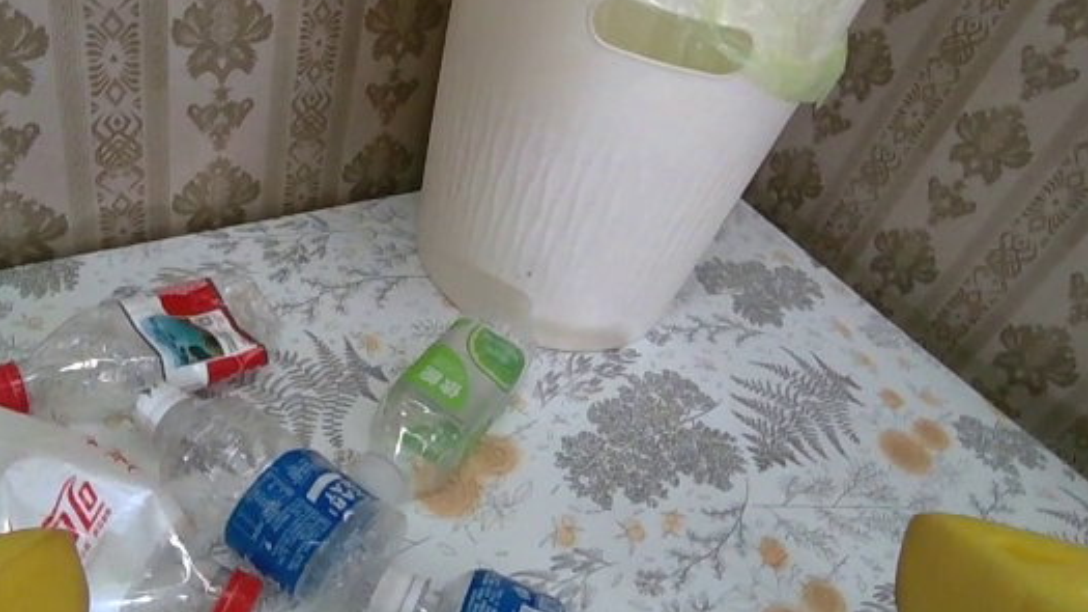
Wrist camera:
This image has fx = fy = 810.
width across the white-capped bottle at pixel (303, 523) - 59 mm
object length the white-capped bottle at pixel (303, 523) - 161 mm
the white-capped bottle at pixel (303, 523) camera distance - 390 mm
